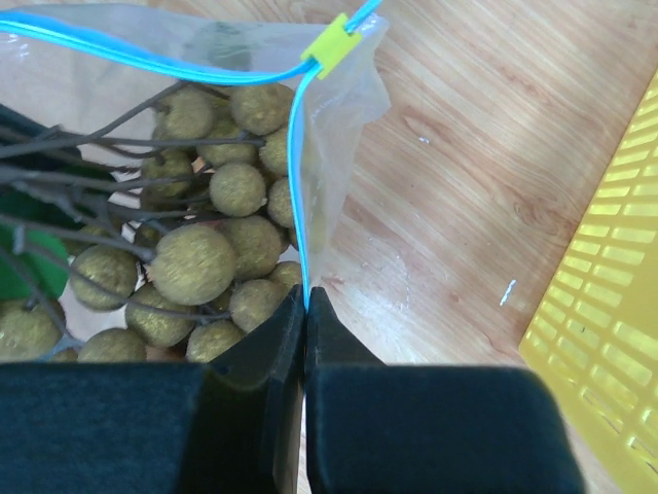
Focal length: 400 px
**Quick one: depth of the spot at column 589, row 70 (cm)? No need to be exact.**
34 cm

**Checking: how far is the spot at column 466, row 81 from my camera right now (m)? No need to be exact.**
0.34 m

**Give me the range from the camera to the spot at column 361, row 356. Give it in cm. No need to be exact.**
8 cm

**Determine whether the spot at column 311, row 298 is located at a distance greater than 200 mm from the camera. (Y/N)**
N

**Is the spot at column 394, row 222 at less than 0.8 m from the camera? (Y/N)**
Y

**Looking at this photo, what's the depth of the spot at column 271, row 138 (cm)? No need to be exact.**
15 cm

